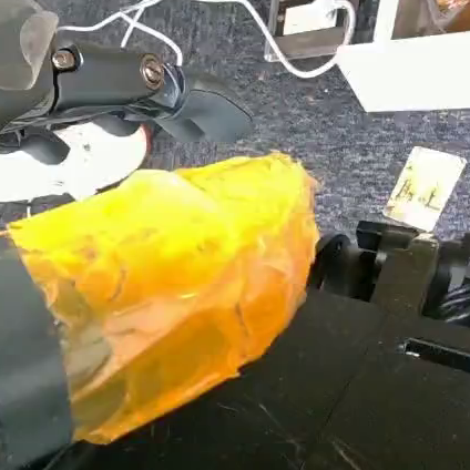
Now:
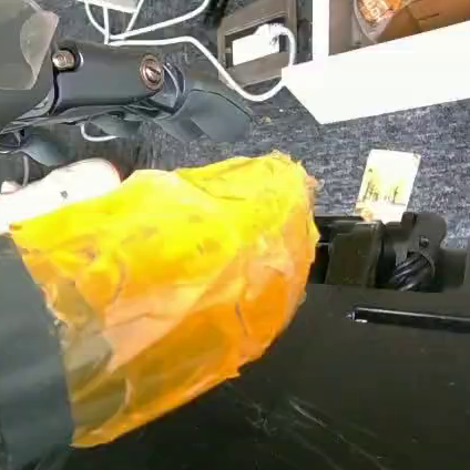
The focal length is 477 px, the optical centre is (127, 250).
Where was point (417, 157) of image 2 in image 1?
[462, 162]
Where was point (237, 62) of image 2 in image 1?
[288, 32]
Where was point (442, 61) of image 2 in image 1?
out of view
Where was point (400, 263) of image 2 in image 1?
[454, 289]
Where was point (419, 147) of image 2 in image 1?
[467, 151]
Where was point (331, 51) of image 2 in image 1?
[394, 35]
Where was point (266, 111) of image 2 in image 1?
[309, 90]
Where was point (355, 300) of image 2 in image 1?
[407, 329]
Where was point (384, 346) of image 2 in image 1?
[440, 392]
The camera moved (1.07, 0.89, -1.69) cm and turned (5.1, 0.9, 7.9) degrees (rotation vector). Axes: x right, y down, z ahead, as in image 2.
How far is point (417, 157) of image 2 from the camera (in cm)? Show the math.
Same point in image 1: (462, 162)
Lens distortion: too large to triangulate
Depth by eye ≈ 59.9 cm
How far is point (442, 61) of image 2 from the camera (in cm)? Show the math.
Same point in image 1: out of view, so can't triangulate
Depth by eye ≈ 49.4 cm
